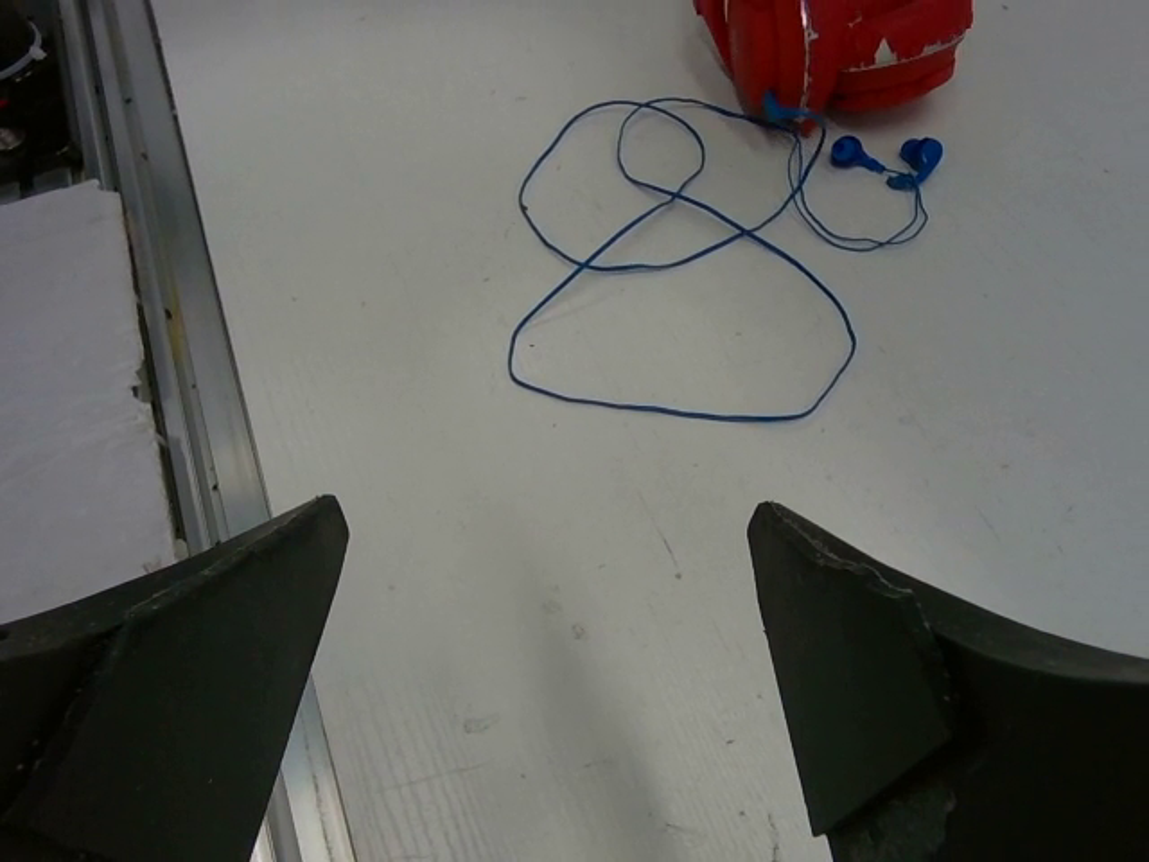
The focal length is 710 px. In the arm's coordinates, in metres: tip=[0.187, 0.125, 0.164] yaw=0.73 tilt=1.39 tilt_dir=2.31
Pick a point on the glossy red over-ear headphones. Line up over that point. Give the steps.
Glossy red over-ear headphones: at (851, 54)
Going straight down, the gripper lands at: (560, 665)
Error right in the picture ≈ 0.152 m
Error up in the picture ≈ 0.306 m
Picture right, in the arm's axes = (cos(yaw), sin(yaw)) = (cos(0.73), sin(0.73)) = (0.745, 0.667)
Picture up, in the arm's axes = (-sin(yaw), cos(yaw)) = (-0.667, 0.745)
Move = error right * picture right + error up * picture up = 0.152 * (0.745, 0.667) + 0.306 * (-0.667, 0.745) = (-0.091, 0.329) m
New position = tip + move = (0.187, 0.125) + (-0.091, 0.329) = (0.096, 0.454) m
Distance to move = sqrt((-0.091)^2 + 0.329^2) = 0.341 m
Already lined up (within 0.02 m)? 0.341 >= 0.02, so no
